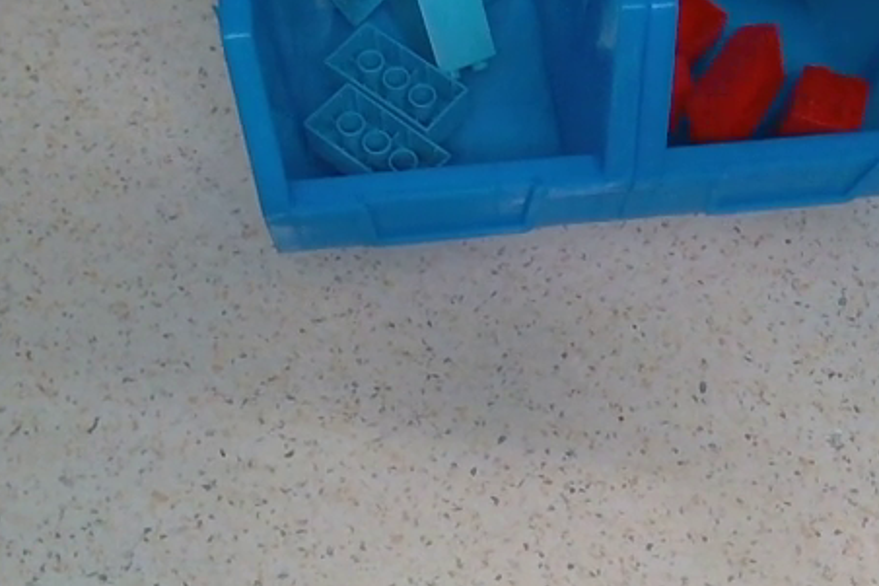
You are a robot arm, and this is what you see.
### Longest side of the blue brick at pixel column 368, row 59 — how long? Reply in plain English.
The object referred to as the blue brick at pixel column 368, row 59 is roughly 70 millimetres long.

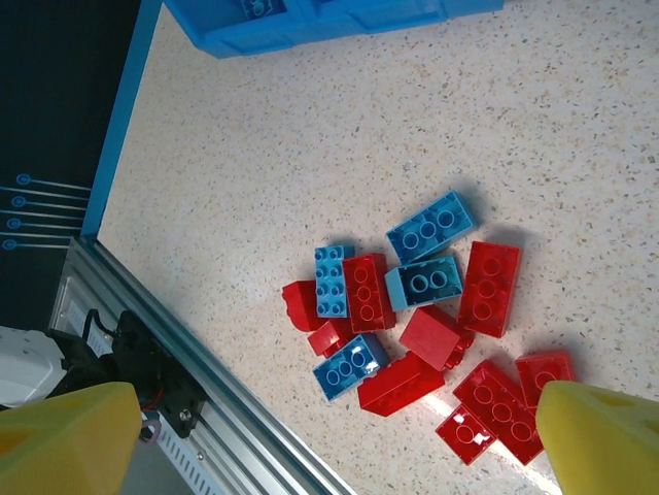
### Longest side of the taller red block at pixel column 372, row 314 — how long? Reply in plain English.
The object referred to as the taller red block at pixel column 372, row 314 is roughly 64 millimetres long.

